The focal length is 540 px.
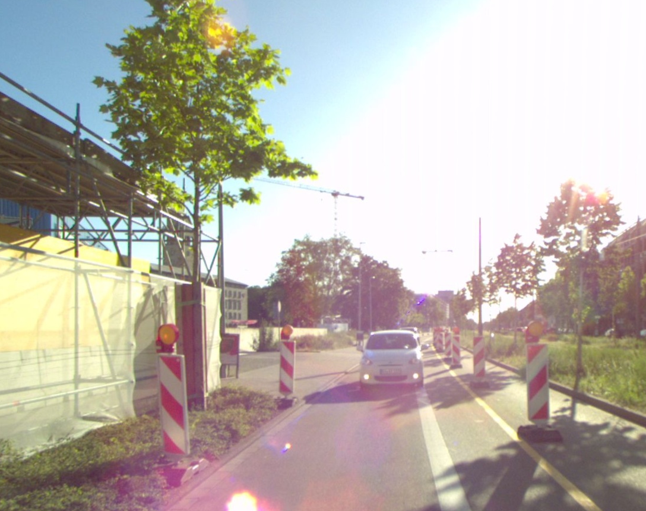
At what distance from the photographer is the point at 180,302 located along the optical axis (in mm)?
8819

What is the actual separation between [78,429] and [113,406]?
951 mm

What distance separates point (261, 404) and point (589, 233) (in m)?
9.98

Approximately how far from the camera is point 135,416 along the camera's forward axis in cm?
800

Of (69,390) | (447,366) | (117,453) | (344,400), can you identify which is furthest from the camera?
(447,366)

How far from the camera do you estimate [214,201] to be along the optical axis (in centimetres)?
869

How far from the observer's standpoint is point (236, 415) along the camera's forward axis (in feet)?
29.3

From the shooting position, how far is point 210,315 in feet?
35.3

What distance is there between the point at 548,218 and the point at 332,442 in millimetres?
10413

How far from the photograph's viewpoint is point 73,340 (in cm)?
650

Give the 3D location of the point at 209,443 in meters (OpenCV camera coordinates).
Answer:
(-1.41, 2.44, 6.94)

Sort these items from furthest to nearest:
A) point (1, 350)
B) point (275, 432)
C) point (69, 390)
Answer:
point (275, 432) > point (69, 390) > point (1, 350)

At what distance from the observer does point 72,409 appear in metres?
6.33

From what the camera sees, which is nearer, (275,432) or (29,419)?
(29,419)

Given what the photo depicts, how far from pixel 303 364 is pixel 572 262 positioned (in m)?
11.8

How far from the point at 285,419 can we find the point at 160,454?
4366mm

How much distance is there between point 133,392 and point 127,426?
481mm

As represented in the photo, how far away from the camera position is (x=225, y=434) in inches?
291

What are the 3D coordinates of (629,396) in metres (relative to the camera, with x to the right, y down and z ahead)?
(6.14, 2.77, 9.80)

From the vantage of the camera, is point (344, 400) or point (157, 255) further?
point (344, 400)

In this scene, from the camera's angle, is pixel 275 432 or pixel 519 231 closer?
pixel 275 432

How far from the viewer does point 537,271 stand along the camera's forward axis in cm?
2359

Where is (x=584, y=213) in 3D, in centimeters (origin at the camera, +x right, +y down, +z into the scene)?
(762, -120, 1504)
